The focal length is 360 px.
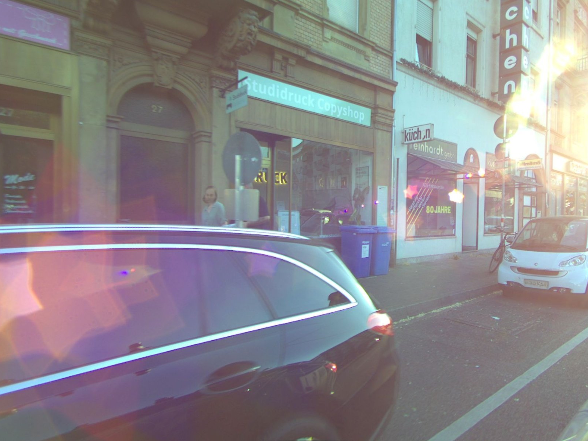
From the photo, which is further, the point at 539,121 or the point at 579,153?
the point at 579,153

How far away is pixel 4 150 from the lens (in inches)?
211

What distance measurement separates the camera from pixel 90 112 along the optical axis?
5.12m

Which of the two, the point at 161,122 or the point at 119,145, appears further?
the point at 161,122

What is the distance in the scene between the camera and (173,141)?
618 cm

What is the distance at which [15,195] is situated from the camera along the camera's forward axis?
17.7 feet

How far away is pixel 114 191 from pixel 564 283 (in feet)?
24.3

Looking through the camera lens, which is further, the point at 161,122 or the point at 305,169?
the point at 305,169

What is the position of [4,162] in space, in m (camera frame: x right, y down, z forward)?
(-4.10, -0.79, 5.35)

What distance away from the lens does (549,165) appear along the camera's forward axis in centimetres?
1626

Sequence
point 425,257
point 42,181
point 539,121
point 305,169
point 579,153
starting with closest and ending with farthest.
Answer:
point 42,181 → point 425,257 → point 305,169 → point 539,121 → point 579,153

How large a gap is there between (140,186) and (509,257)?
686 centimetres

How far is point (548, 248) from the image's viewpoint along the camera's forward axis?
6.40 metres

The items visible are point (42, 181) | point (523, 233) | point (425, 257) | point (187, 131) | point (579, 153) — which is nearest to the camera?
point (42, 181)

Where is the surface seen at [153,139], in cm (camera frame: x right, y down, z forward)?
(-226, -126, 598)

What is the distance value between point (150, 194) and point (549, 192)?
1742 cm

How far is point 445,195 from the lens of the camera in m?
11.7

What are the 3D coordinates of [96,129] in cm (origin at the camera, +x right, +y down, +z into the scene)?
(-273, -122, 517)

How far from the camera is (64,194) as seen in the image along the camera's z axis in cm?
496

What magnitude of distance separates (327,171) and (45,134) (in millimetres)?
7124

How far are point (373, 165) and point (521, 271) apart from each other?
3.84 m

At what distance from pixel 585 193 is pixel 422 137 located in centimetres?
1762

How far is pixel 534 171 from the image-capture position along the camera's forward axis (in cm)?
1590
